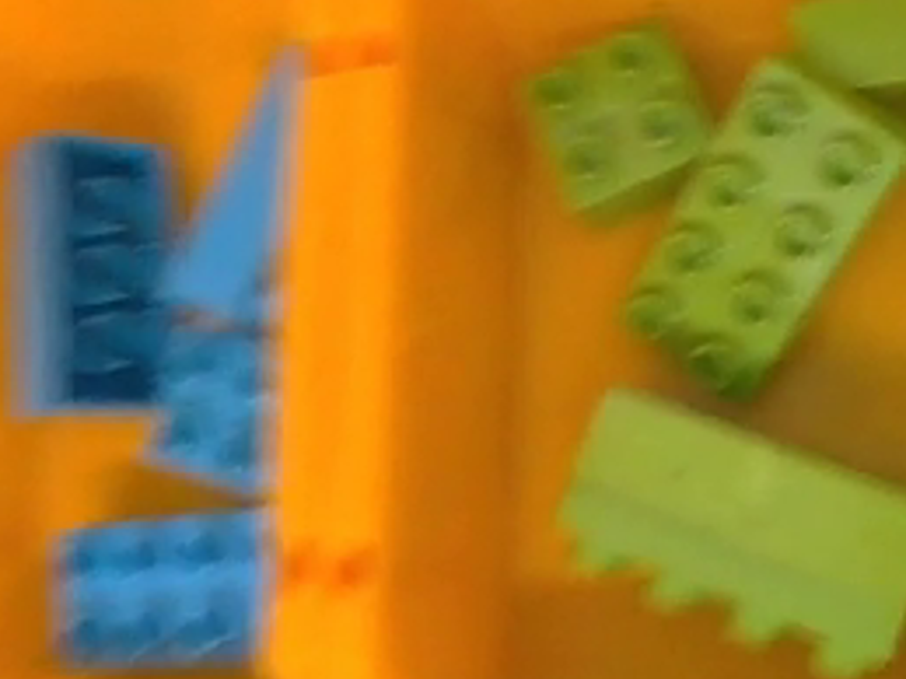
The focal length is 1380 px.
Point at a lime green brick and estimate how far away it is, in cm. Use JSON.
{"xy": [778, 533], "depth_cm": 24.3}
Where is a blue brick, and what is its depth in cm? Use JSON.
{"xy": [148, 593], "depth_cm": 30.0}
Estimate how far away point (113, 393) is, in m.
0.313
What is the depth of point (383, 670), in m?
0.223
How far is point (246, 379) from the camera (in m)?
0.298
